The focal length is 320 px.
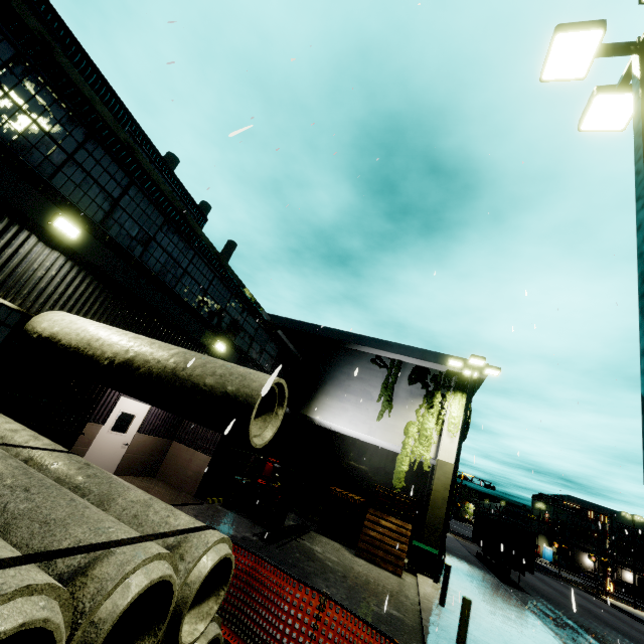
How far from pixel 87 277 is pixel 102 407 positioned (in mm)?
5193

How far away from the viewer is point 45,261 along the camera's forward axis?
251 inches

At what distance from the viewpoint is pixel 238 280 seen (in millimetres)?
11938

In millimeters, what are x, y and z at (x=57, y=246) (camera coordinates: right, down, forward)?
(-5332, -1534, 6500)

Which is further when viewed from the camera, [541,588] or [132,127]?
[541,588]

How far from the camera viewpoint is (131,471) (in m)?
11.9

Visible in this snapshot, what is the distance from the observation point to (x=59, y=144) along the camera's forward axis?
20.7 ft

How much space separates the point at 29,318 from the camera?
251 inches

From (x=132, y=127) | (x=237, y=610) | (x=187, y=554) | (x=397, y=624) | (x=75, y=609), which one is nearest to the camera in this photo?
(x=75, y=609)

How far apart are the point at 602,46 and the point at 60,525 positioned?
29.6 ft

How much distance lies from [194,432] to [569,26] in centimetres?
1554

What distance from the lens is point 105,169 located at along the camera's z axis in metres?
7.16

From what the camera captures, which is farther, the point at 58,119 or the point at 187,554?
the point at 58,119

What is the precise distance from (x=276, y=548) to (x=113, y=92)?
14813mm

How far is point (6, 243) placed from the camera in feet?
18.9

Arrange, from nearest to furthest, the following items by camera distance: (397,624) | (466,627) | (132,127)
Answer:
1. (466,627)
2. (397,624)
3. (132,127)

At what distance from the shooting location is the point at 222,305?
11844mm

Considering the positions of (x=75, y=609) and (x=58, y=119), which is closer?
(x=75, y=609)

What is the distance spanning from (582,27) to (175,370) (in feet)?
26.2

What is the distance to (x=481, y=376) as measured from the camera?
59.7 feet

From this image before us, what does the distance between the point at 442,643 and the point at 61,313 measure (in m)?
11.4

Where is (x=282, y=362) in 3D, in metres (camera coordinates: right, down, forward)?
(-2.11, 2.16, 17.06)

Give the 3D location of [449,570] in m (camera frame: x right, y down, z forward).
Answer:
(4.32, 8.42, 10.93)
